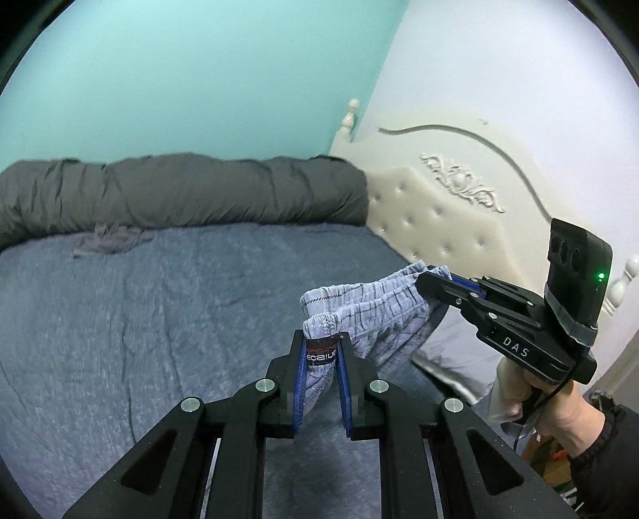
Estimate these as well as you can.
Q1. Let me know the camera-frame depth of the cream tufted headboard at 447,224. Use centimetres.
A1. 77.2cm

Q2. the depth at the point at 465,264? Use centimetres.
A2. 73.9cm

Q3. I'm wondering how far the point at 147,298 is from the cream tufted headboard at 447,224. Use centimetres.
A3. 91.7cm

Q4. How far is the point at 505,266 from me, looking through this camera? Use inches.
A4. 24.5in

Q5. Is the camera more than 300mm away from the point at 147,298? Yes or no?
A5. yes

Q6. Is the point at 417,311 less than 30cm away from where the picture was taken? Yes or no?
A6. yes

